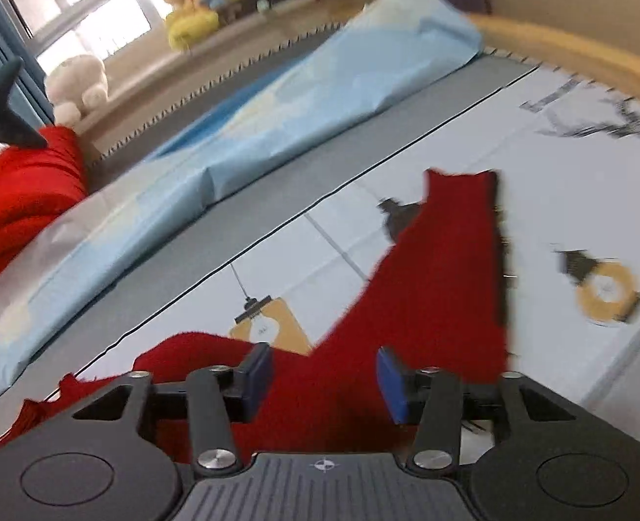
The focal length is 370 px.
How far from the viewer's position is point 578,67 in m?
0.368

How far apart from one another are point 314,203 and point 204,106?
2.026 feet

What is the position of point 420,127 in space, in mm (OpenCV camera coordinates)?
(122, -163, 418)

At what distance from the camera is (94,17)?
1.269 m

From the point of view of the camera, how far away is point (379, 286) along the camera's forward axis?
0.268 m

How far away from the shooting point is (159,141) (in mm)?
798

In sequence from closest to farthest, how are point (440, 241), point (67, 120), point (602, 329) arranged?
point (602, 329) → point (440, 241) → point (67, 120)

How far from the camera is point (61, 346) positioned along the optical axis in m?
0.416

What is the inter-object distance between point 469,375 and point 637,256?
0.177 metres

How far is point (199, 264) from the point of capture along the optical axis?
400mm

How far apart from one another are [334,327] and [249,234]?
18.5cm

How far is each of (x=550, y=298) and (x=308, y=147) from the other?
13.98 inches

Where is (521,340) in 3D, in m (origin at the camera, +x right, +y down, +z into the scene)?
(0.132, 0.052, 0.212)

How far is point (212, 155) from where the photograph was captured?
1.593ft

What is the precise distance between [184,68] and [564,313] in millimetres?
1061

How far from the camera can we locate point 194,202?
0.461 m

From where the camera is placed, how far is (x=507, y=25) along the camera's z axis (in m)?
0.465

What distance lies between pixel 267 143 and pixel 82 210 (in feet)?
1.186

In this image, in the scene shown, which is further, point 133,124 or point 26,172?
point 133,124

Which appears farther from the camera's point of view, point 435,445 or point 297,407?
point 297,407

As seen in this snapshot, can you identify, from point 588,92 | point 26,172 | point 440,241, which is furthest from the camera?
point 26,172

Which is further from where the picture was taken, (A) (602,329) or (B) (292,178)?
(B) (292,178)

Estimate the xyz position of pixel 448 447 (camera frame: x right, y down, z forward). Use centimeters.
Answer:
(2.4, 3.5, 5.9)
